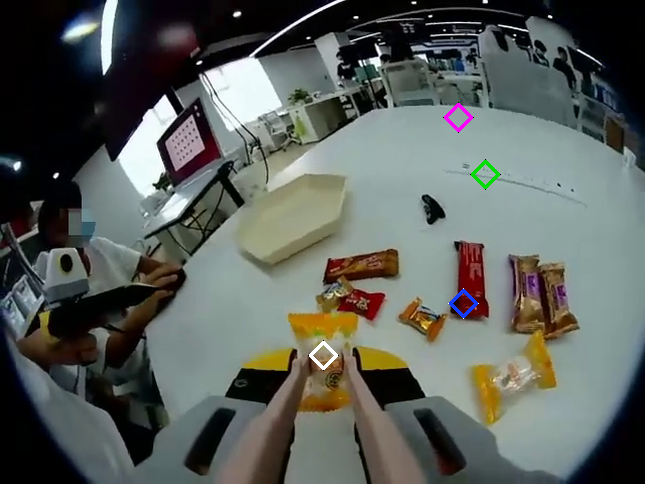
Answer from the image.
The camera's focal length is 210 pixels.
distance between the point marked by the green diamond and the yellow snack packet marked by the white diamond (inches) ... 14
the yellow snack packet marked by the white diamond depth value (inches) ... 5
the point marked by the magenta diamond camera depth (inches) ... 20
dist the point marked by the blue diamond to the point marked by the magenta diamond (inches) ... 26
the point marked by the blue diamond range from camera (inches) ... 6
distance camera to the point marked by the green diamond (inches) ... 11
